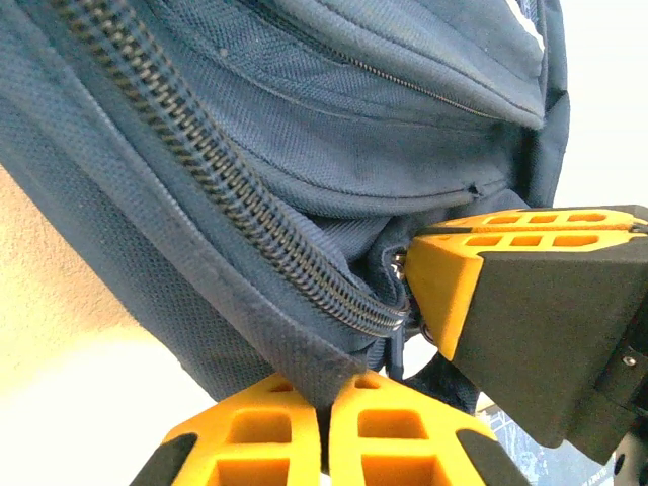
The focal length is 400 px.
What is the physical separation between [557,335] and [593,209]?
0.05 meters

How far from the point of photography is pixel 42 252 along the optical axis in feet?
0.34

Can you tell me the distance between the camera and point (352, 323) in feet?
0.28

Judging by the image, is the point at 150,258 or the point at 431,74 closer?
the point at 150,258

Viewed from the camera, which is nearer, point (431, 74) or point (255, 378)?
point (255, 378)

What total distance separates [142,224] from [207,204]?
1.1 cm

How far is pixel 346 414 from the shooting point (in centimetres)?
6.9

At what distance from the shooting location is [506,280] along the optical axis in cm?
10.1

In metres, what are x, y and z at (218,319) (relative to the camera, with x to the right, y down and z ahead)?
(-0.020, 0.015, 0.076)

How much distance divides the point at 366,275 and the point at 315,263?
4.7 cm

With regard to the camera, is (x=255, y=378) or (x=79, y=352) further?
(x=79, y=352)

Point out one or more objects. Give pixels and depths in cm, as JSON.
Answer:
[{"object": "main zipper", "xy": [214, 193], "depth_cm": 6.3}]

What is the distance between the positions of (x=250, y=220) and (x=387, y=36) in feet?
0.22

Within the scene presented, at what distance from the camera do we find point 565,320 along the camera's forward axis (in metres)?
0.10

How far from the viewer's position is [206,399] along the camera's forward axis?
128mm

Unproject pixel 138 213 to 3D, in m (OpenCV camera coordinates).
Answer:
(-0.028, -0.004, 0.061)

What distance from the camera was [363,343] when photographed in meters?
0.09

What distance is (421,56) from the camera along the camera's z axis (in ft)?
0.36
